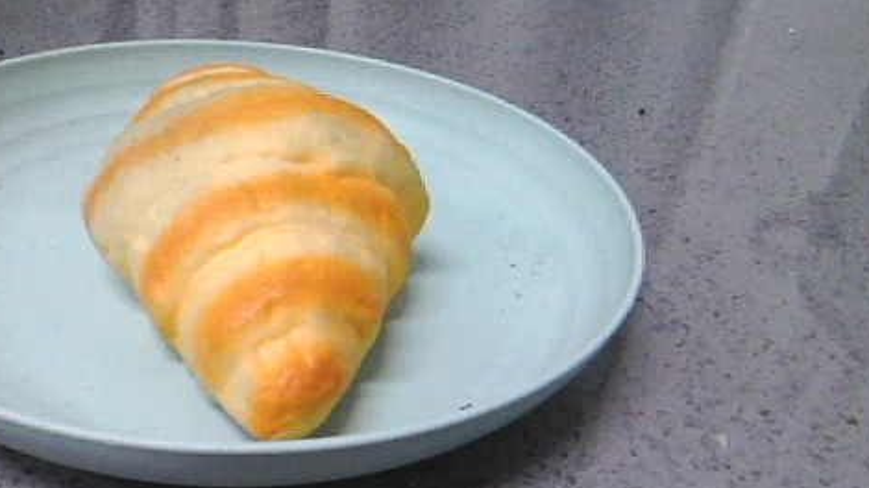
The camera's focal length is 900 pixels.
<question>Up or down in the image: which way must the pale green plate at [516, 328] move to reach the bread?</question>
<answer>Up</answer>
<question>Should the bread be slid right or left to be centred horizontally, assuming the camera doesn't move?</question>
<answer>Right</answer>
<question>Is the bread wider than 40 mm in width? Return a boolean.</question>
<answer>True</answer>
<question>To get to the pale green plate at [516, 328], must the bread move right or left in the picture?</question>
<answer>Right</answer>
